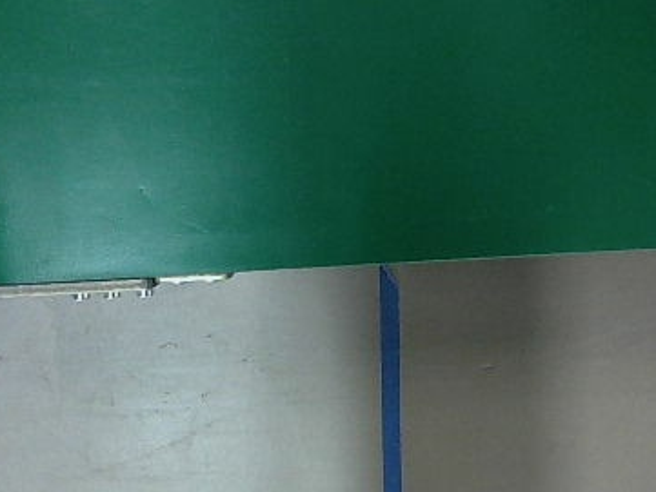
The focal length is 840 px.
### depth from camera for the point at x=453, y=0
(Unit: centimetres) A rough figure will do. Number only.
36

